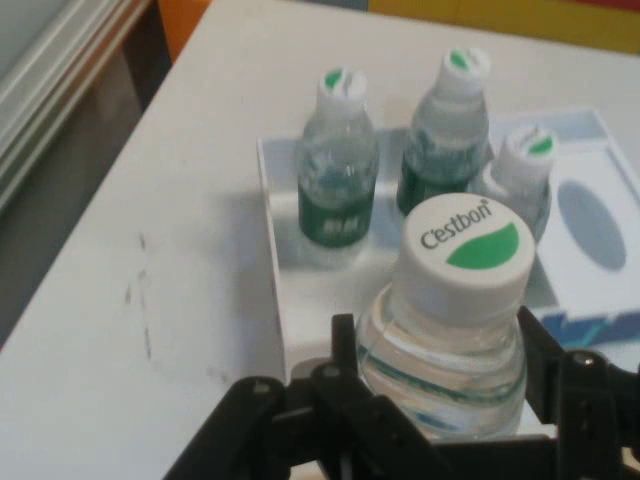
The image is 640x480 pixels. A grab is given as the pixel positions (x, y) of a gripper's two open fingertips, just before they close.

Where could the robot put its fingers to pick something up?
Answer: [[292, 125], [388, 126]]

